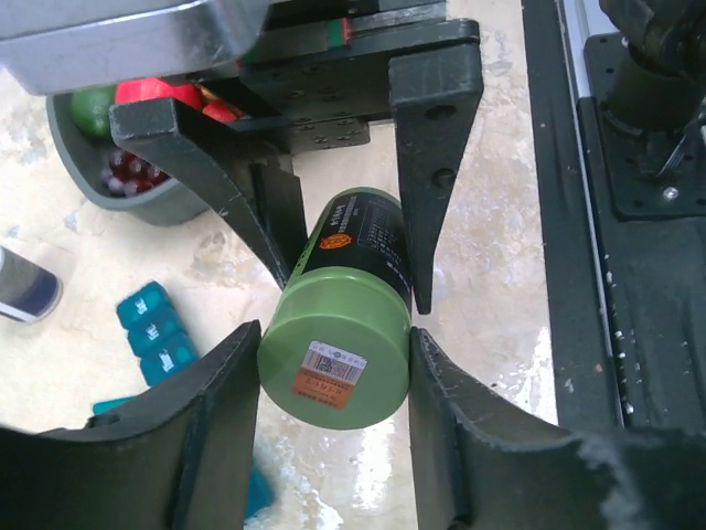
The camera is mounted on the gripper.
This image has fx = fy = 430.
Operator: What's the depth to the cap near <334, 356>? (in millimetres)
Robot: Approximately 129 mm.
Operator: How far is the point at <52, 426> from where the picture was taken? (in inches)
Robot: Approximately 13.2 in.
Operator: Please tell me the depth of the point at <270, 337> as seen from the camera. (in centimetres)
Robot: Approximately 13.0 cm.
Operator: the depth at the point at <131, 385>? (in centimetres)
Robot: Approximately 34.0 cm.
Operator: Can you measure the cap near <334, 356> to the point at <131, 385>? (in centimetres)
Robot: Approximately 28.1 cm.
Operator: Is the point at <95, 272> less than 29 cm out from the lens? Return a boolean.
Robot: False
